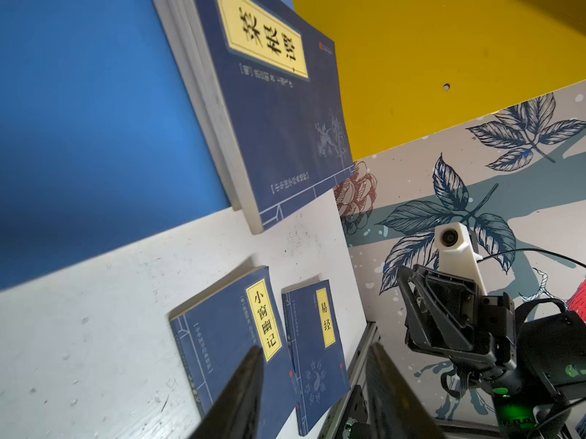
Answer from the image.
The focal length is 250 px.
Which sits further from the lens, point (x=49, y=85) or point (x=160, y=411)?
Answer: Point (x=160, y=411) lies farther out.
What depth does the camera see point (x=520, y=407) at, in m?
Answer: Looks like 0.252 m.
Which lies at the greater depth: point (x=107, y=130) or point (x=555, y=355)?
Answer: That would be point (x=555, y=355).
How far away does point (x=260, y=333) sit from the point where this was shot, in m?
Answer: The depth is 0.320 m.
